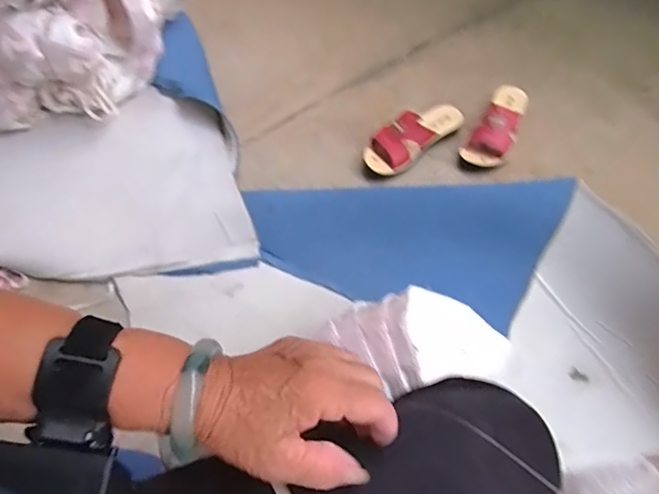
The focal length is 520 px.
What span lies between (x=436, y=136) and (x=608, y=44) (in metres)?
0.52

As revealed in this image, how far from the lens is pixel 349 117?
3.653 ft

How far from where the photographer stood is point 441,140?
1031 mm

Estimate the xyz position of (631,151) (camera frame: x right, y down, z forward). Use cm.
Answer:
(59.9, -19.1, 103.5)

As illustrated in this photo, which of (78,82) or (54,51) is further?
(78,82)

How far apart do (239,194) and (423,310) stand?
0.41 m

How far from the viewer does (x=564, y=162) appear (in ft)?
3.39

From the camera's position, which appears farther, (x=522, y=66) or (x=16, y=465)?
(x=522, y=66)

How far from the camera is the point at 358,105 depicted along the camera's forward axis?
1.13 m

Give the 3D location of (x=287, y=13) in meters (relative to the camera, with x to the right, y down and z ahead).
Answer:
(-0.116, -0.648, 1.458)

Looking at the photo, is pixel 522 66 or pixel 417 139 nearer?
pixel 417 139

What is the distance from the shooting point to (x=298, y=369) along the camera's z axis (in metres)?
0.28

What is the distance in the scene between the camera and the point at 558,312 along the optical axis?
835mm

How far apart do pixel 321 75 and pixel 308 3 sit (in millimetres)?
445

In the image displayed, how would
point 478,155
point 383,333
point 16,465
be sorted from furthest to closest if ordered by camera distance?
1. point 478,155
2. point 383,333
3. point 16,465

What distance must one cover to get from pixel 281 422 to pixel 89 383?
9.8 centimetres

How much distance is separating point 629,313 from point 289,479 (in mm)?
684

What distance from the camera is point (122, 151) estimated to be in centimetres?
100.2

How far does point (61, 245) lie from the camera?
0.93 metres

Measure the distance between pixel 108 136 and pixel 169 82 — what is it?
0.16 metres

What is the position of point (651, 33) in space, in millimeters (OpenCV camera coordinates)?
(749, -497, 1215)

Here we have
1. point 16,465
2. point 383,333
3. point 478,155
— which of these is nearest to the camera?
point 16,465

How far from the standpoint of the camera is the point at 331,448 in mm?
284
